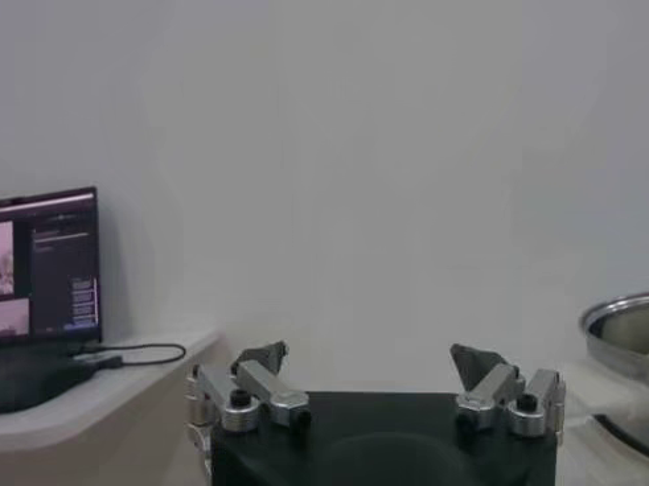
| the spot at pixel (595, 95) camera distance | 24.4 inches |
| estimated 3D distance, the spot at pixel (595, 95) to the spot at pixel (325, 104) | 16.1 inches |
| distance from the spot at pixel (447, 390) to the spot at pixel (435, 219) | 10.6 inches |
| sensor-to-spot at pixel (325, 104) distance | 27.4 inches |
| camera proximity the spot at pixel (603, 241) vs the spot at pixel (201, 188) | the spot at pixel (603, 241) |
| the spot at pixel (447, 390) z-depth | 26.4 inches |
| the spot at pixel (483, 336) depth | 26.0 inches |
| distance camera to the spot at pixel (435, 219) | 26.3 inches |
